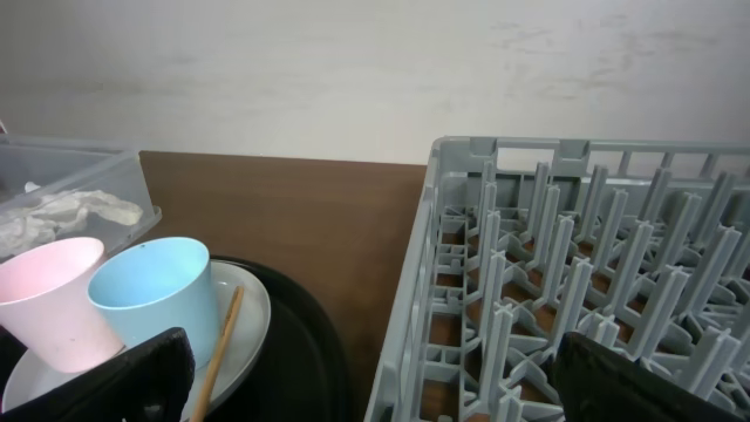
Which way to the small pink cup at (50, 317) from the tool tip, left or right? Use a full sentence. Relative to my fingers, the small pink cup at (50, 317) is on my left.
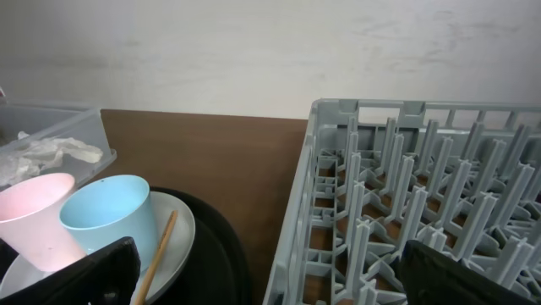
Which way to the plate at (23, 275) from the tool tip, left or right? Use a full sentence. Relative to my fingers, the plate at (23, 275) is on my left.
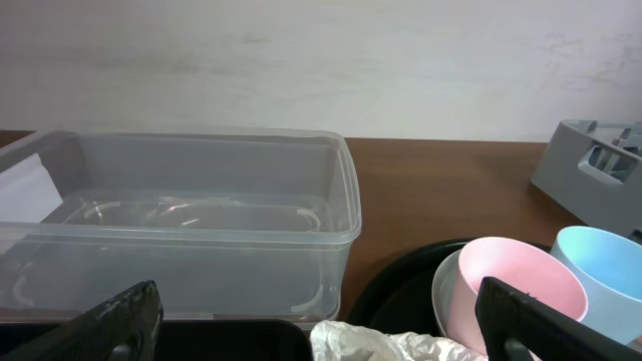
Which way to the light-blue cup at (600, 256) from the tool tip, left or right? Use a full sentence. Relative to my fingers, the light-blue cup at (600, 256) is on my right.
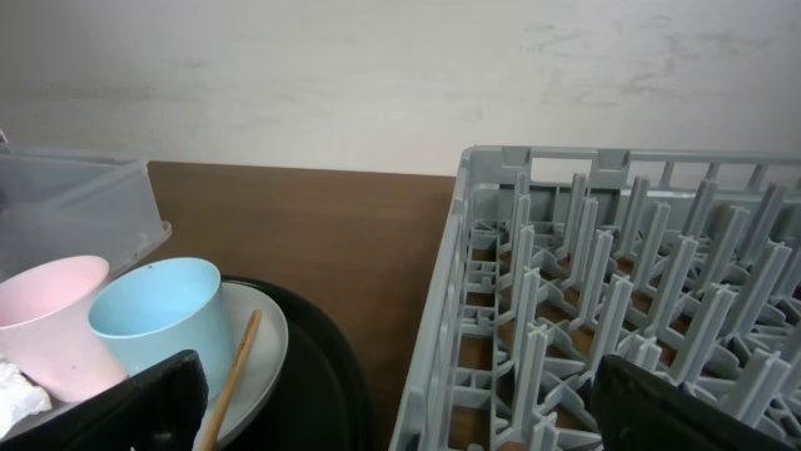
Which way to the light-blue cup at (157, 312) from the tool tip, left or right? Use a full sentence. Relative to my fingers, the light-blue cup at (157, 312) is on my left.
